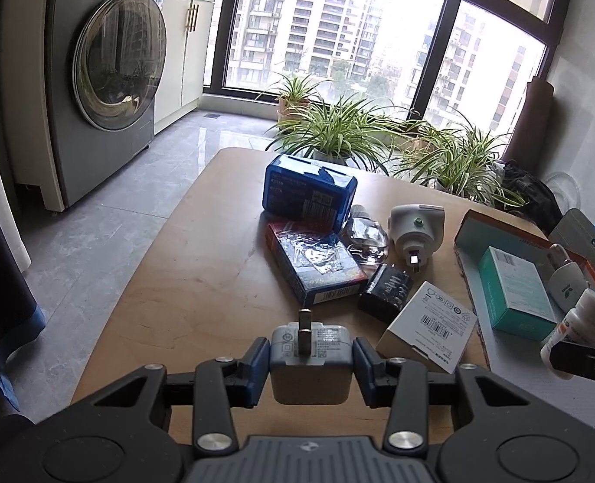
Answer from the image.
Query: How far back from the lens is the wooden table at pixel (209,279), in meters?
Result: about 0.250 meters
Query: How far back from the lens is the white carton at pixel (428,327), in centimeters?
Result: about 21.4 centimeters
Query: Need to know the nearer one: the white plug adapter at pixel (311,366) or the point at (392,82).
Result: the white plug adapter at pixel (311,366)
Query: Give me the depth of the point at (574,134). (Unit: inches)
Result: about 44.4 inches
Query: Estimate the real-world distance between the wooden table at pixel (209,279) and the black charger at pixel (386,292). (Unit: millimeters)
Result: about 139 millimeters
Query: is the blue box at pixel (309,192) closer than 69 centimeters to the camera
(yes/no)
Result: yes
